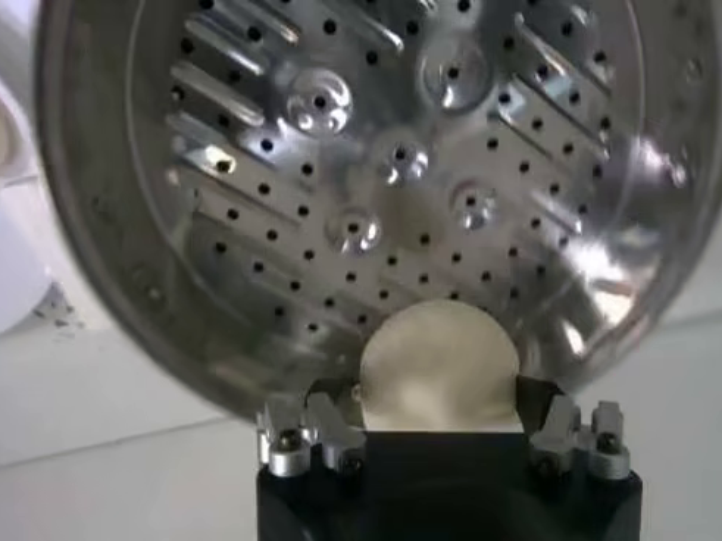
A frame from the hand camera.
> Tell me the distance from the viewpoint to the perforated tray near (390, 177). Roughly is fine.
26 centimetres.
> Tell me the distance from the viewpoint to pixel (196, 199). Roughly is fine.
26 centimetres.
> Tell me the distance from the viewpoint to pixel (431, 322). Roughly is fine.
22 centimetres.
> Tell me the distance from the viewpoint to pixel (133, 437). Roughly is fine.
54 centimetres.
